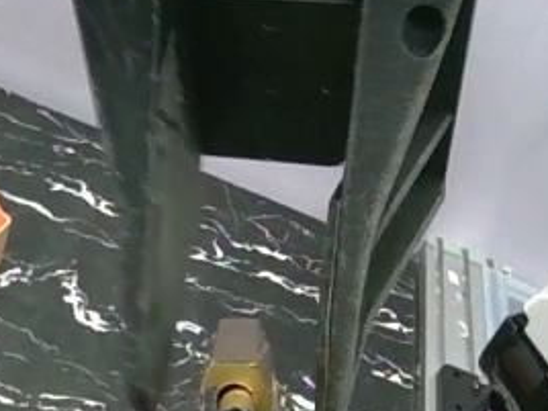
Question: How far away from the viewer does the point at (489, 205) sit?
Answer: About 889 mm.

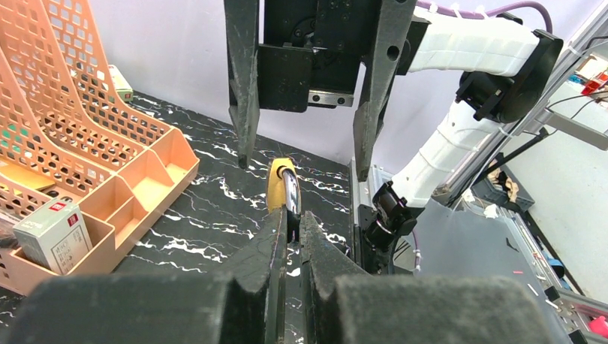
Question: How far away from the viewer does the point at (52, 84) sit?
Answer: About 520 mm.

